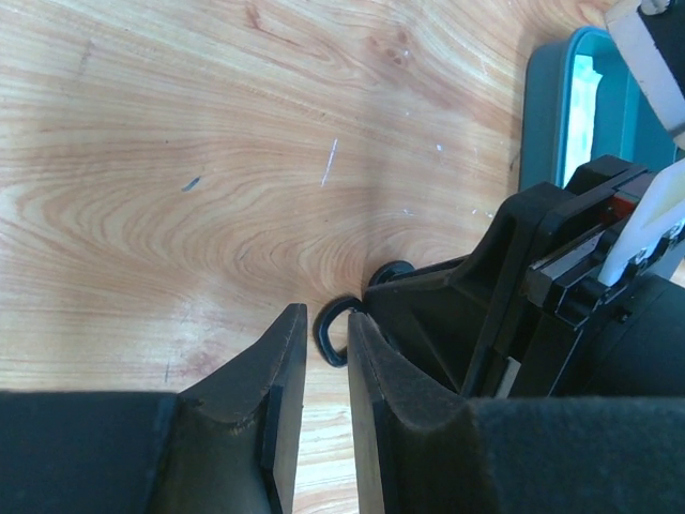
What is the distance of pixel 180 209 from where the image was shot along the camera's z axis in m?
0.17

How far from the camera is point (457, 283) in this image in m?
0.15

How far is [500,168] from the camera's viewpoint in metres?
0.28

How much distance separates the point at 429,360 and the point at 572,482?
170 mm

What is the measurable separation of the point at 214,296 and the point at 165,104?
76mm

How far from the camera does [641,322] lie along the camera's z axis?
0.13 m

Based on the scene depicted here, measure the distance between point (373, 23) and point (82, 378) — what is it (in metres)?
0.19

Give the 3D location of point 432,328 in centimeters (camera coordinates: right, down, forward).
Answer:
(3.6, 2.9, 18.8)

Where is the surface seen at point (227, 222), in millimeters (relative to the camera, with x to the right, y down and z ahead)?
(-47, -14, 187)

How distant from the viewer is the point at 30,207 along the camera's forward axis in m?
0.15

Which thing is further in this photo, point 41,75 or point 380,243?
point 380,243

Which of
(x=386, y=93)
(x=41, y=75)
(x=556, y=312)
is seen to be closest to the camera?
(x=556, y=312)

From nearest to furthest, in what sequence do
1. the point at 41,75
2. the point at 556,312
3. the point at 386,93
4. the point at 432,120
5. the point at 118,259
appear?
the point at 556,312, the point at 41,75, the point at 118,259, the point at 386,93, the point at 432,120

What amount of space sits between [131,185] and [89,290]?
0.04 m

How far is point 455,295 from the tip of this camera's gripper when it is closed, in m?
0.05

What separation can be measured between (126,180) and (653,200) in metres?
0.16

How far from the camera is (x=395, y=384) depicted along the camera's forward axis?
8.5cm

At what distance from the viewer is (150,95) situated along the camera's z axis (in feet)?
0.53

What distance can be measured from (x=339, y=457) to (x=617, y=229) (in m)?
0.18

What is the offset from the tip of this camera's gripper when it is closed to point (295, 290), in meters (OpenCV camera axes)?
(-0.016, -0.005, 0.063)

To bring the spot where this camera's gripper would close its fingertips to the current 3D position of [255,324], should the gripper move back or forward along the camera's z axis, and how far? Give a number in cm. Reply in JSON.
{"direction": "forward", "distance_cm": 5.3}

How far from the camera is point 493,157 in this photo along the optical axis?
0.911 ft

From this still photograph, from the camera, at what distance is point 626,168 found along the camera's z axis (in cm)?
14.8

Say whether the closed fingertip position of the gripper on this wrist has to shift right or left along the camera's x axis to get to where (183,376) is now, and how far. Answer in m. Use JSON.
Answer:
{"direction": "left", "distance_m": 0.059}

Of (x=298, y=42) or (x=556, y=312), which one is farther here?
(x=298, y=42)

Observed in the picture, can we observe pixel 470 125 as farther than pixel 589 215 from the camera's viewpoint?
Yes

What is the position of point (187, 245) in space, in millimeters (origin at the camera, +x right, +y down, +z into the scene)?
(-61, -4, 179)
